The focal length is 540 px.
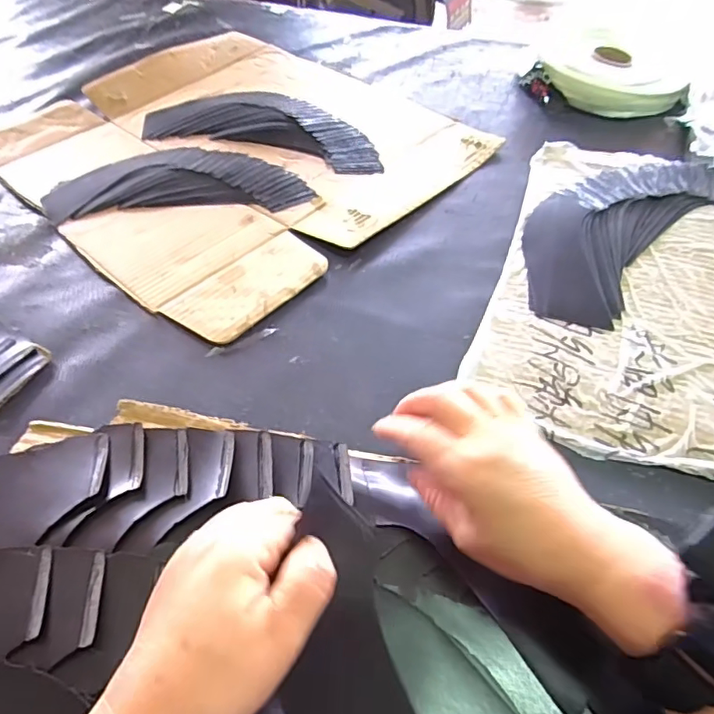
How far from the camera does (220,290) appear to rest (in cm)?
45.8

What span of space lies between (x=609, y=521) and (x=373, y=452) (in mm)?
152

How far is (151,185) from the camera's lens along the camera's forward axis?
558 mm

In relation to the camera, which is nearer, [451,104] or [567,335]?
[567,335]

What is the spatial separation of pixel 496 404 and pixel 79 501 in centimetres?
24.7

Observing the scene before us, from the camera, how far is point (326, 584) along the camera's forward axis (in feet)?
0.699

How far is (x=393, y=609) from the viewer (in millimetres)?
276

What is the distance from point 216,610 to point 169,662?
0.070ft

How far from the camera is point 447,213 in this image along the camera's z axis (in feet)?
1.722

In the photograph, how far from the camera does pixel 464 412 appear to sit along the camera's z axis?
0.894 feet

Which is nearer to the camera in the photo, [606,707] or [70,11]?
[606,707]

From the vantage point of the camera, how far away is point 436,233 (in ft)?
1.655

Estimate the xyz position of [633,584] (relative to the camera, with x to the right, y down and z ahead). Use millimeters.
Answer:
(114, 94, 224)

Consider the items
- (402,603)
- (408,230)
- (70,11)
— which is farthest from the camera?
(70,11)

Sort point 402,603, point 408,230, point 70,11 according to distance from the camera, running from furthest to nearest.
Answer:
point 70,11
point 408,230
point 402,603

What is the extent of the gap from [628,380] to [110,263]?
440mm

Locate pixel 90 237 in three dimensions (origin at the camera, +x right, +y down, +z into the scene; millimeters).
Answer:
(-253, -114, 518)

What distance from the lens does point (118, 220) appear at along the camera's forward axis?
533mm

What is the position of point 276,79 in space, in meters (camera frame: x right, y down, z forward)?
(-0.106, -0.364, 0.714)

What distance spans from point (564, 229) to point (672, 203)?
0.367ft

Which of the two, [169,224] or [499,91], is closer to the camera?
[169,224]

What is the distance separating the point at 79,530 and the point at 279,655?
0.175 m

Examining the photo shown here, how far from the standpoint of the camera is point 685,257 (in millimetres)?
459
